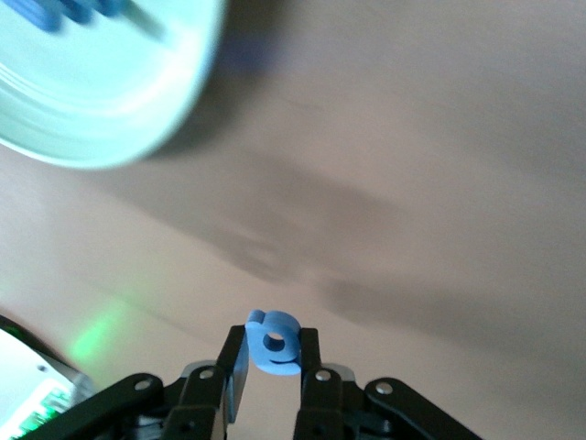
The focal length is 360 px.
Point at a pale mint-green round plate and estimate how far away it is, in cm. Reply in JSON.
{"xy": [96, 93], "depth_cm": 16.1}
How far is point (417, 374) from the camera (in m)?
0.220
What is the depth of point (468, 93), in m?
0.118
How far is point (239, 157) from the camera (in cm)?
16.5
